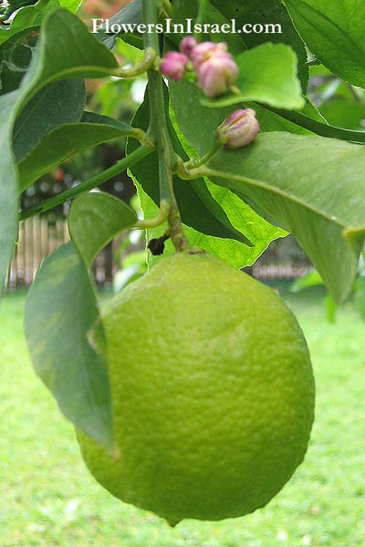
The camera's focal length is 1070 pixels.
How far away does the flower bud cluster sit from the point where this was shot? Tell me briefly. 34.0cm.
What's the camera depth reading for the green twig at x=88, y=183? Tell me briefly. 39.9cm from the camera.
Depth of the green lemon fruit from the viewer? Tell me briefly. About 34.8cm from the camera.
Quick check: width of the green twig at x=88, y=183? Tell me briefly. Probably around 0.4cm.
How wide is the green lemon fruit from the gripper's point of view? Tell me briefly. Maybe 6.7cm.
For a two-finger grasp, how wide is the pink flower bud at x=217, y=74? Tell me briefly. Roughly 1.2cm.
